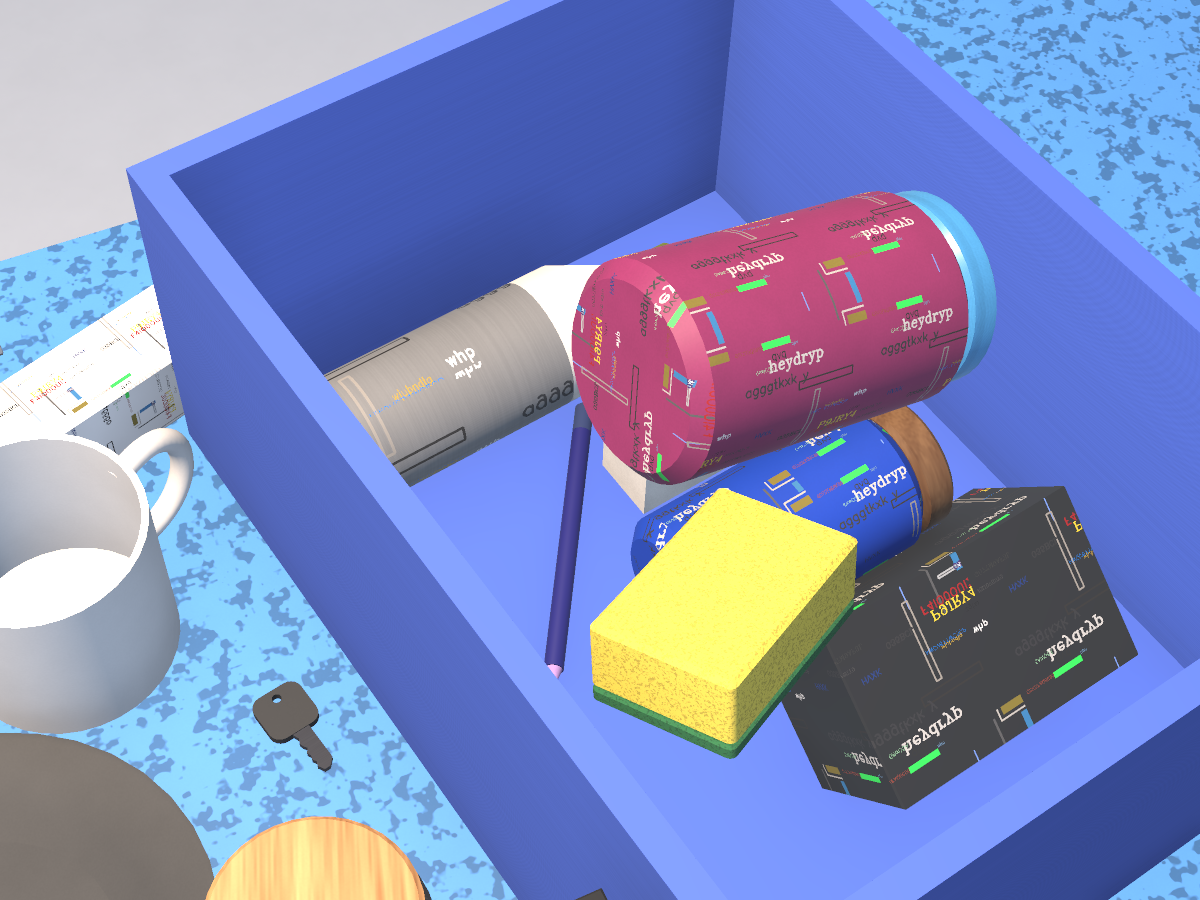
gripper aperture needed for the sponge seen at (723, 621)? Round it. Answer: around 6 cm
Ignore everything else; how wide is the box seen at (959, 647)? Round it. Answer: around 8 cm
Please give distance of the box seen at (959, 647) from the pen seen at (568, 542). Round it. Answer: around 19 cm
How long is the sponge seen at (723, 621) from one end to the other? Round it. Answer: around 9 cm
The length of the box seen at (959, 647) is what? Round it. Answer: around 14 cm
